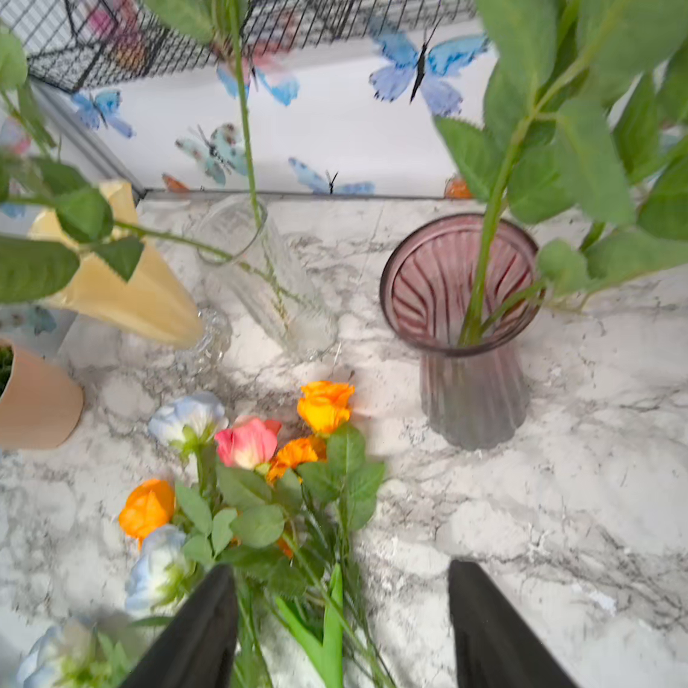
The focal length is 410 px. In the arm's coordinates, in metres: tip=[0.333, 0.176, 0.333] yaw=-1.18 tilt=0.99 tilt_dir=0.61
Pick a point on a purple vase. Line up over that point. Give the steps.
Purple vase: at (428, 282)
Spot straight below the gripper: (448, 592)
Offset right in the image ≈ 0.023 m (as if seen from straight overhead; perspective puts the point's pixel left of the landing spot)
Offset up in the image ≈ 0.179 m
Image right, in the arm's axes = (cos(yaw), sin(yaw)) = (cos(-1.18), sin(-1.18)) = (0.381, -0.925)
Image up, in the arm's axes = (-sin(yaw), cos(yaw)) = (0.925, 0.381)
Move = offset right × image right + offset up × image up = 0.023 × (0.381, -0.925) + 0.179 × (0.925, 0.381) = (0.174, 0.047) m
Target = tip + move = (0.333, 0.176) + (0.174, 0.047) = (0.507, 0.223) m
Length of the move = √(0.174² + 0.047²) = 0.180 m
Already lined up (within 0.02 m)? 0.180 ≥ 0.02, so no
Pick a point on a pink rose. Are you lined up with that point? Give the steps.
Pink rose: at (247, 443)
Spot straight below the gripper: (448, 592)
Offset right in the image ≈ -0.175 m
Offset up in the image ≈ 0.122 m
Image right, in the arm's axes = (cos(yaw), sin(yaw)) = (cos(-1.18), sin(-1.18)) = (0.381, -0.925)
Image up, in the arm's axes = (-sin(yaw), cos(yaw)) = (0.925, 0.381)
Move = offset right × image right + offset up × image up = -0.175 × (0.381, -0.925) + 0.122 × (0.925, 0.381) = (0.046, 0.208) m
Target = tip + move = (0.333, 0.176) + (0.046, 0.208) = (0.379, 0.384) m
Length of the move = √(0.046² + 0.208²) = 0.213 m
Lined up (within 0.02 m)? 0.213 ≥ 0.02, so no
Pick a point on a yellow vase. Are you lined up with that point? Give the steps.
Yellow vase: at (151, 307)
Spot straight below the gripper: (448, 592)
Offset right in the image ≈ -0.272 m
Offset up in the image ≈ 0.251 m
Image right, in the arm's axes = (cos(yaw), sin(yaw)) = (cos(-1.18), sin(-1.18)) = (0.381, -0.925)
Image up, in the arm's axes = (-sin(yaw), cos(yaw)) = (0.925, 0.381)
Move = offset right × image right + offset up × image up = -0.272 × (0.381, -0.925) + 0.251 × (0.925, 0.381) = (0.129, 0.347) m
Target = tip + move = (0.333, 0.176) + (0.129, 0.347) = (0.462, 0.523) m
Length of the move = √(0.129² + 0.347²) = 0.370 m
Lined up (within 0.02 m)? 0.370 ≥ 0.02, so no
